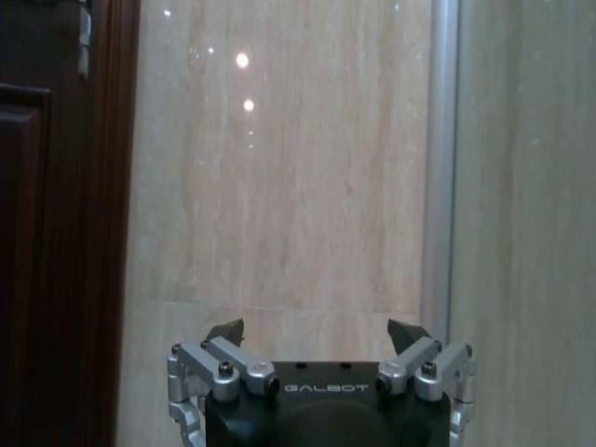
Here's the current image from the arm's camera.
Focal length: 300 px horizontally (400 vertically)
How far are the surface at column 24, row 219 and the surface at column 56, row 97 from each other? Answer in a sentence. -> A string stretched from the surface at column 24, row 219 to the surface at column 56, row 97 would measure 17.3 cm.
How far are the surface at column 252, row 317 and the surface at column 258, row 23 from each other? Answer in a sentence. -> A string stretched from the surface at column 252, row 317 to the surface at column 258, row 23 would measure 36.3 cm.
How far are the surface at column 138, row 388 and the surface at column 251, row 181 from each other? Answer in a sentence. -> A string stretched from the surface at column 138, row 388 to the surface at column 251, row 181 would measure 30.3 cm.
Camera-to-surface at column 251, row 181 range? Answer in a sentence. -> The z-distance from the camera to the surface at column 251, row 181 is 49.3 cm.
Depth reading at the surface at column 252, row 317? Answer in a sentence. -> The z-distance from the camera to the surface at column 252, row 317 is 49.0 cm.
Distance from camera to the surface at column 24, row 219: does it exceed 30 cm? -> Yes
